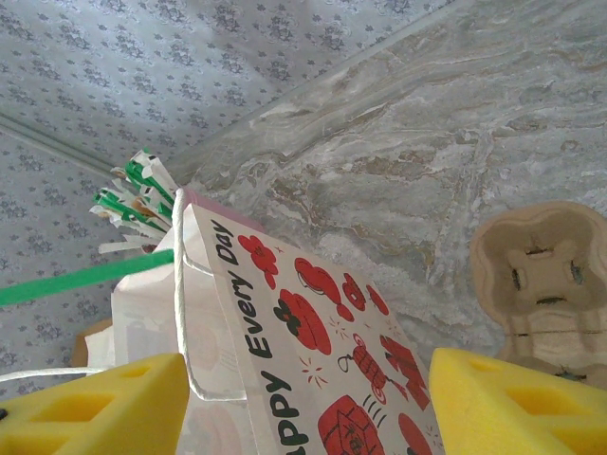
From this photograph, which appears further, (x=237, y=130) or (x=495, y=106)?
(x=237, y=130)

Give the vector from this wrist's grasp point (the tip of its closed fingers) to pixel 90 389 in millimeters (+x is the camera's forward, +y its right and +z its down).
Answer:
(-22, -43, -4)

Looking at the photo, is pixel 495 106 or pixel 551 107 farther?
pixel 495 106

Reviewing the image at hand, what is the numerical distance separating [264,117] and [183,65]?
0.556 feet

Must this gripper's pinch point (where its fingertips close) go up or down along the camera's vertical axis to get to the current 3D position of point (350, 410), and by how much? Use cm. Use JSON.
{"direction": "down", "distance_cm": 7.8}

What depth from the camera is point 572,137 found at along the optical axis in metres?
0.371

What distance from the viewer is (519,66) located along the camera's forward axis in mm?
431

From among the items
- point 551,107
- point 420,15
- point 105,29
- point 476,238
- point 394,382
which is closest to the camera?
point 394,382

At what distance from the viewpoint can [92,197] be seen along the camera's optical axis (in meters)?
0.912

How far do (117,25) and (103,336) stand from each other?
1.920 ft

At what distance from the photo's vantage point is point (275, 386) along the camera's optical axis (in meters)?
0.195

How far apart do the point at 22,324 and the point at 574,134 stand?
962mm

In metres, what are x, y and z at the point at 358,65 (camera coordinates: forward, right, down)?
(0.603, 0.087, -0.265)

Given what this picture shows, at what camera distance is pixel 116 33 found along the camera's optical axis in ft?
2.004

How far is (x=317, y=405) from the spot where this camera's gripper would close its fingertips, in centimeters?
13.3

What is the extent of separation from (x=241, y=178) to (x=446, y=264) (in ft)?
1.374

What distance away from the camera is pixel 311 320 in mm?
278

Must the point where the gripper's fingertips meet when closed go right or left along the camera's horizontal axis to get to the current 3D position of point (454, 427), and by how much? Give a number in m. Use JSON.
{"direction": "right", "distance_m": 0.032}

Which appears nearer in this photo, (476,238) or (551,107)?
(476,238)

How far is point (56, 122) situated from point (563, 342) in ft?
3.202

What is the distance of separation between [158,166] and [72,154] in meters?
0.575

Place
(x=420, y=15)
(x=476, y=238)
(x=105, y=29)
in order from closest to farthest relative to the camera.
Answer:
(x=476, y=238) → (x=420, y=15) → (x=105, y=29)

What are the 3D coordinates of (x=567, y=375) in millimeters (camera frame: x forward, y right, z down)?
(297, 213, 120)

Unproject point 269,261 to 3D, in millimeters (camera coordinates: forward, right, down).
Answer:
(295, -28, 26)

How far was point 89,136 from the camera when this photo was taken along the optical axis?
85.5 centimetres

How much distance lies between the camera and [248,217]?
64.1 cm

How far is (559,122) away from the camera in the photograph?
1.259 feet
